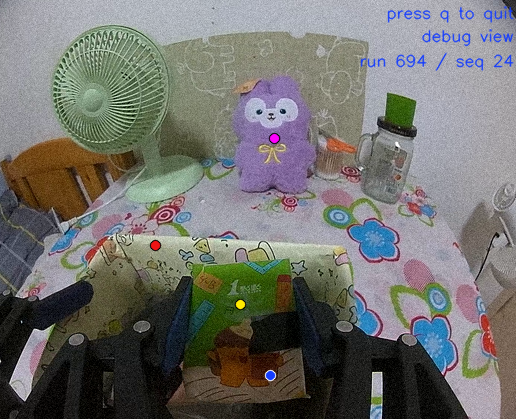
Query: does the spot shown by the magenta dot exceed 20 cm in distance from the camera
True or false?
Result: true
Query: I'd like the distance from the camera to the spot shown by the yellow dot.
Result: 9.7 cm
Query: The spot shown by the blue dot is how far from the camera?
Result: 7.5 cm
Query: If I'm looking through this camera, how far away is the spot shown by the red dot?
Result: 16.5 cm
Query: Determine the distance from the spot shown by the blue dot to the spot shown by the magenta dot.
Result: 33.4 cm
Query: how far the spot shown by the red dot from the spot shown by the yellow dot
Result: 10.1 cm
